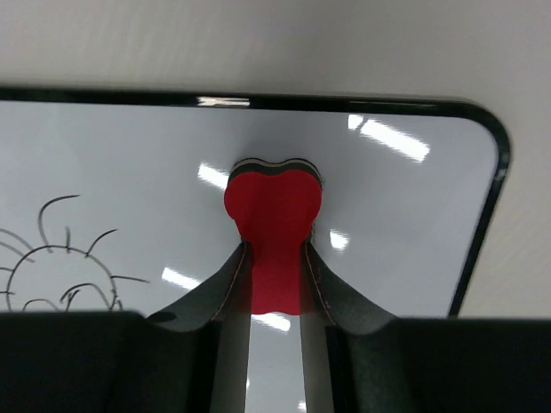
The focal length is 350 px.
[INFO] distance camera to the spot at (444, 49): 12.6 centimeters
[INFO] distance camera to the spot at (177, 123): 14.5 centimeters
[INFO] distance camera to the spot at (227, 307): 8.0 centimeters
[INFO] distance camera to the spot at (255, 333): 19.5 centimeters
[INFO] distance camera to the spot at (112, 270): 18.3 centimeters
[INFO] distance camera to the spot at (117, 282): 18.7 centimeters
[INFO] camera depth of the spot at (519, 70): 12.7 centimeters
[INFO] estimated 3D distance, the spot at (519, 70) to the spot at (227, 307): 13.4 centimeters
